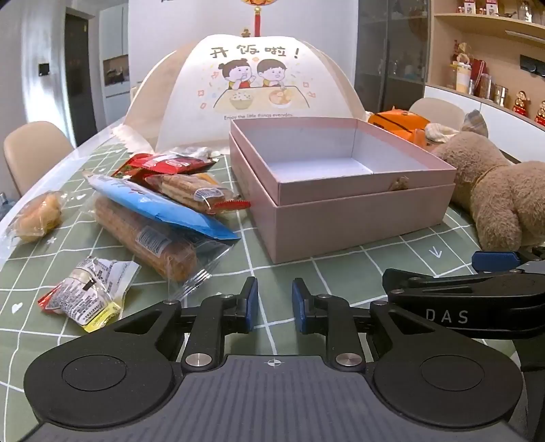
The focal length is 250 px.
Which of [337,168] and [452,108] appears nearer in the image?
[337,168]

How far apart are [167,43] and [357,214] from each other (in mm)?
1975

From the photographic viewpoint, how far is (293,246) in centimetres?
18.4

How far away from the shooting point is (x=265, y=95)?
406 millimetres

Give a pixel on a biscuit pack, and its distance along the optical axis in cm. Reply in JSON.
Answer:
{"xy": [191, 192], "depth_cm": 20.9}

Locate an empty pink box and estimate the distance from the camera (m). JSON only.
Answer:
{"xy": [341, 190], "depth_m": 0.171}

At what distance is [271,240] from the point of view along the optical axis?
18.6 cm

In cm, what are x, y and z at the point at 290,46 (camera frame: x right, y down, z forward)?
(3.5, -36.2, 42.5)

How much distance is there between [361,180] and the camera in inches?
6.72

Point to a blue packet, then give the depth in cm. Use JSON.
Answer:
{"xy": [164, 207], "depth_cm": 16.2}

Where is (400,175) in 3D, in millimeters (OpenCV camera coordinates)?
(100, -39, 181)

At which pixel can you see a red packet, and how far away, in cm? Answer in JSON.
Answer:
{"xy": [164, 165], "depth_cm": 25.5}

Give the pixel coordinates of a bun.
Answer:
(37, 218)

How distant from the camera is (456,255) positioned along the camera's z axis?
0.652 ft

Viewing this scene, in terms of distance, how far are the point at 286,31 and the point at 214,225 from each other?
6.596 ft

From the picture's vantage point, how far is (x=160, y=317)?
7.6 centimetres

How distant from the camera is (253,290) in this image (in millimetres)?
120

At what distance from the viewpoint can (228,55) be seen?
0.394m

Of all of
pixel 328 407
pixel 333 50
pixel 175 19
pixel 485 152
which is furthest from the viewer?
pixel 333 50

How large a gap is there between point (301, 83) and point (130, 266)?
41.9 cm

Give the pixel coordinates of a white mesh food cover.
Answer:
(245,92)

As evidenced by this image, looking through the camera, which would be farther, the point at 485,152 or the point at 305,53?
the point at 305,53

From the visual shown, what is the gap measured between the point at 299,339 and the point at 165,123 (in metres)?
0.395
